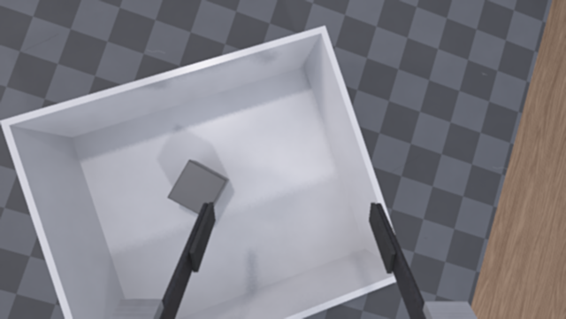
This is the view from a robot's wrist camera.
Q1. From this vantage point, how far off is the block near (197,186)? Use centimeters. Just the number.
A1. 26.7

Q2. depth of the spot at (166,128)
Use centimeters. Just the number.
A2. 30.2

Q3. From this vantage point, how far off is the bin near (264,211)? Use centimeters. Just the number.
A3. 30.8

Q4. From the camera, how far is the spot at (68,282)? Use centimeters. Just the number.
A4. 22.4

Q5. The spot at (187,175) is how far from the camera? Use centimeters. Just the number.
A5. 26.7

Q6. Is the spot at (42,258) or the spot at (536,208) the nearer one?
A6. spot at (42,258)

